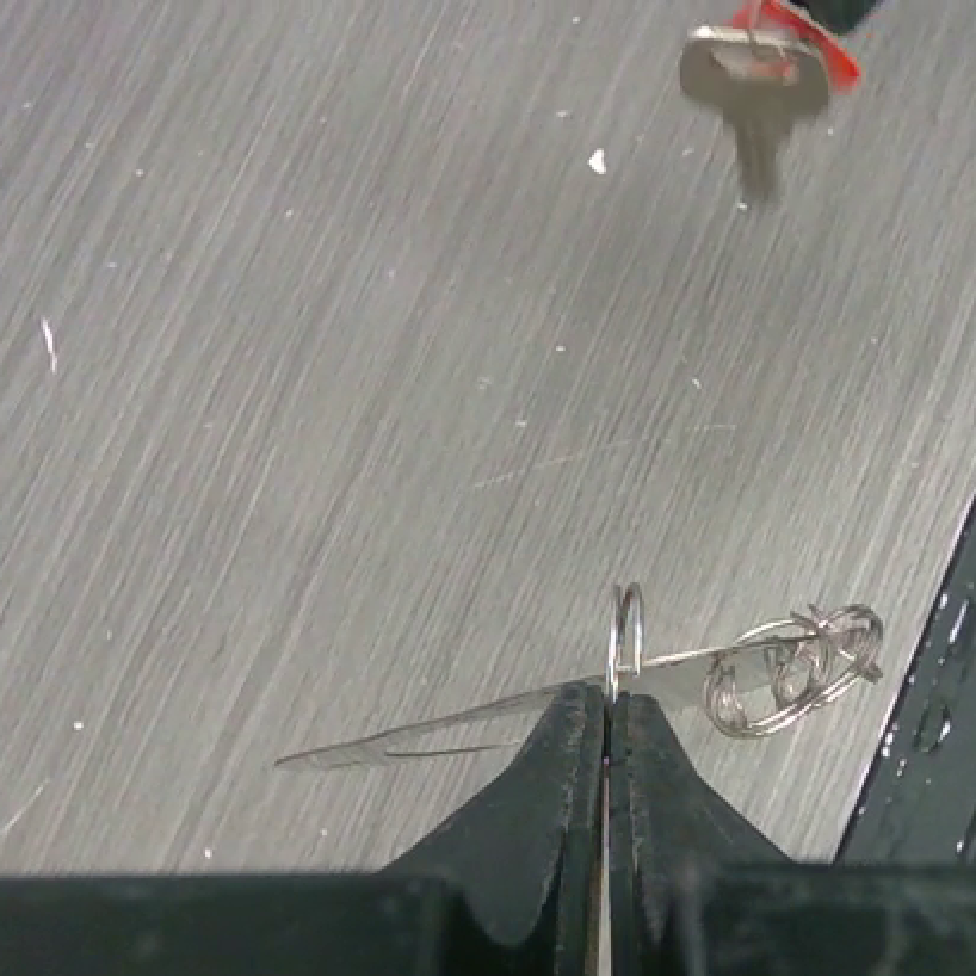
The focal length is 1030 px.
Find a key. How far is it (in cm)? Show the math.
Pixel: (755, 77)
Edge pixels: (724, 120), (822, 64)
Apparent size = sqrt((822 - 724)^2 + (120 - 64)^2) = 113 px
Real size ≈ 4.8 cm
Distance from the camera = focal length * real size / apparent size = 1030 * 4.8 / 113 = 43.8 cm
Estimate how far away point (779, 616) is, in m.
0.392
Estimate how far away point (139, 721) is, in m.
0.399
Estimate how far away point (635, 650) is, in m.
0.393
